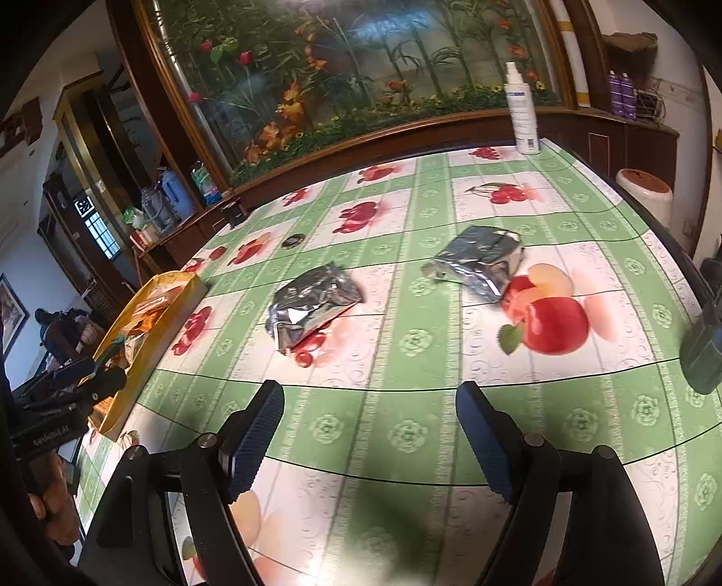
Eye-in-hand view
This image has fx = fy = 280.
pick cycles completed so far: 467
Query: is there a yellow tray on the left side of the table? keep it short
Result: Yes, on the left edge
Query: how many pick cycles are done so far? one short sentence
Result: 467 pick cycles have been completed so far.
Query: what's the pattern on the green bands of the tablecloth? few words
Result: Pale rose-like flowers
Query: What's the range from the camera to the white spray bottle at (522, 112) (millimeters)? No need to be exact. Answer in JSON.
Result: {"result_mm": 322}
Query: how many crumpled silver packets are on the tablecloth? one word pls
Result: Two
